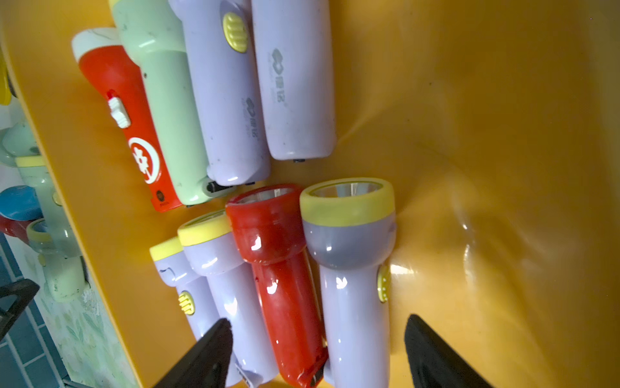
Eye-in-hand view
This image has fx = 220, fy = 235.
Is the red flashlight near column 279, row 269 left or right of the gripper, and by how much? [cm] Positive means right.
-1.8
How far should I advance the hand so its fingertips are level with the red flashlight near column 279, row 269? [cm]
2.8
